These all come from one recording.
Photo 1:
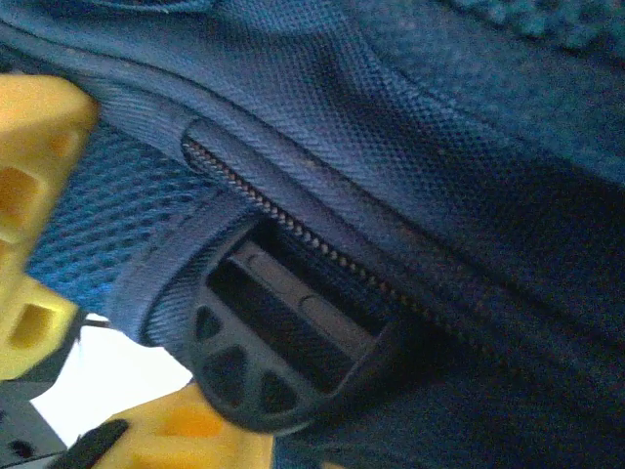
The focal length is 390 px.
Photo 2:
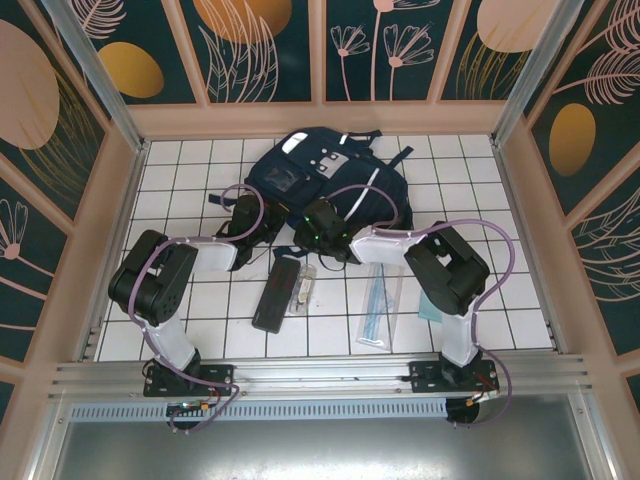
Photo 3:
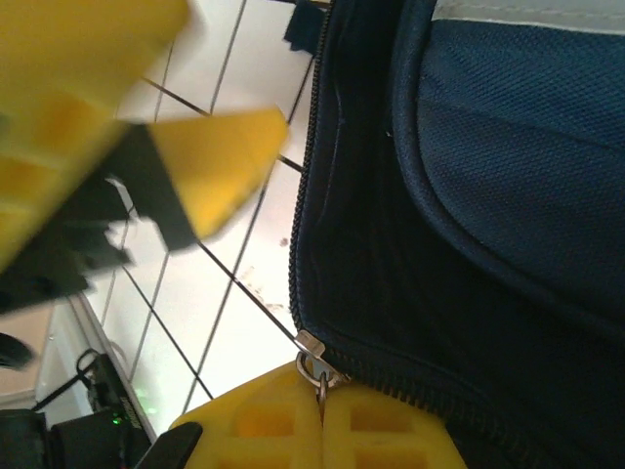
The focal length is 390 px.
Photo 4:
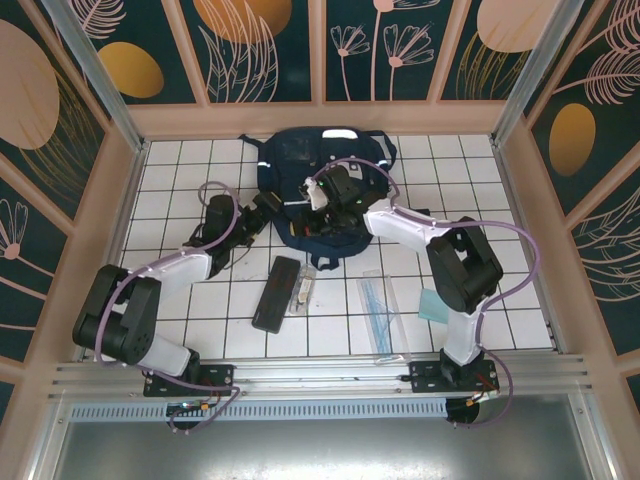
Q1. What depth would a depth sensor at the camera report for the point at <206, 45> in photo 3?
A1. 33.8 cm

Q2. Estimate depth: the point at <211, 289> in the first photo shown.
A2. 7.1 cm

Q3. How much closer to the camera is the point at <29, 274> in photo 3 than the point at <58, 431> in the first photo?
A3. 12.9 cm

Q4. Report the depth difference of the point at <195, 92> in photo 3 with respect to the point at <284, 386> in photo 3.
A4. 27.1 cm

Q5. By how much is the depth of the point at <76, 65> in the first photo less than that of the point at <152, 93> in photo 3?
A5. 31.8 cm

